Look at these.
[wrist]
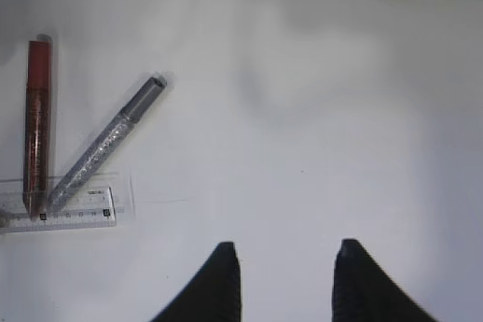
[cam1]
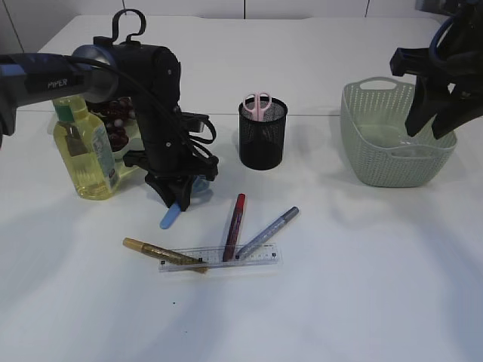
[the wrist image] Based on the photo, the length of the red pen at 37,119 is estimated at 0.12 m.
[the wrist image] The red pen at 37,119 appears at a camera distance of 0.33 m.
